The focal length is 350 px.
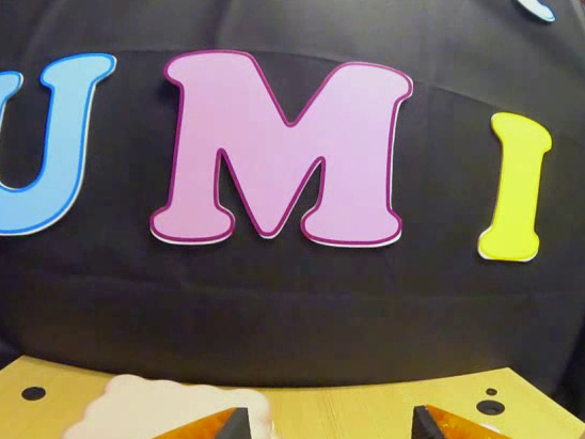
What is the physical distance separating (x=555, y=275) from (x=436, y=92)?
48.6cm

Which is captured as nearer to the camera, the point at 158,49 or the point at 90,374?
the point at 158,49

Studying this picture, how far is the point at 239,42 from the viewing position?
45.6 centimetres

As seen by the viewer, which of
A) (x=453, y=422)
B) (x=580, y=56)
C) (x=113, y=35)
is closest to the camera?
(x=453, y=422)

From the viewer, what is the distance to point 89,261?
1.551 ft

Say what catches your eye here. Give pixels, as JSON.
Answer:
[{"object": "small pale pink suitcase", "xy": [153, 414]}]

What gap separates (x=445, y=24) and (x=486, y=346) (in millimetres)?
728

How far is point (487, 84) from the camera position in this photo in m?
0.51

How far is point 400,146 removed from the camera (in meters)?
0.49

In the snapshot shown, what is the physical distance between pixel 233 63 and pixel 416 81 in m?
0.28

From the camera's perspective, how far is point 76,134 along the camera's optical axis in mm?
430

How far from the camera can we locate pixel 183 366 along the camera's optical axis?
0.56m

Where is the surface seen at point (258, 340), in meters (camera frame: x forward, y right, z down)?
(0.538, -0.060, 0.223)

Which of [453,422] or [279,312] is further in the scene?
[279,312]

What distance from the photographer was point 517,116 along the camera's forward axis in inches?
20.42

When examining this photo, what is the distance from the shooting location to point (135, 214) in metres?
0.46

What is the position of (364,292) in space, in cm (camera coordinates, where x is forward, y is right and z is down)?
(52.4, 11.2, 12.9)

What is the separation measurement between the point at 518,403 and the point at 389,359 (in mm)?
296
